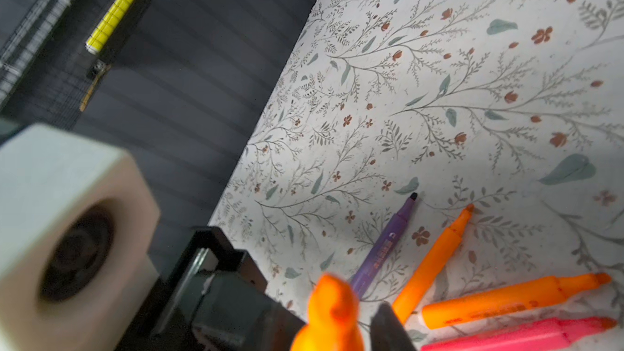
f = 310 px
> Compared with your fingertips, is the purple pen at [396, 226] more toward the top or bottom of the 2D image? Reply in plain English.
The purple pen at [396, 226] is closer to the top edge than the fingertips.
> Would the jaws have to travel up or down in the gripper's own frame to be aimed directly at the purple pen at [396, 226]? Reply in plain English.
For pointing at the purple pen at [396, 226], the required vertical shift in gripper coordinates is down.
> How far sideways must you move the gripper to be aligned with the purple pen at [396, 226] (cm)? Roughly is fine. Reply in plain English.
The lateral shift required before the jaws line up with the purple pen at [396, 226] is 7 centimeters to the right.
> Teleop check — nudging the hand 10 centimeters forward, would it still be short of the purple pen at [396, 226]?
Yes.
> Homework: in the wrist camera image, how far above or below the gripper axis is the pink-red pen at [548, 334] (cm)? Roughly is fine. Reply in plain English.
In gripper coordinates, the vertical delta from the gripper's pointing axis to the pink-red pen at [548, 334] is 9 centimeters down.
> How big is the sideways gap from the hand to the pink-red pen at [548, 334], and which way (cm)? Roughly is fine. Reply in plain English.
Laterally, the pink-red pen at [548, 334] lies away from the gripper tips by 13 centimeters to the right.
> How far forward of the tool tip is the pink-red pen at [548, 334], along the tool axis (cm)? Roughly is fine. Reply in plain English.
The fingertips would draw even with the pink-red pen at [548, 334] after a forward move of 5 centimeters.
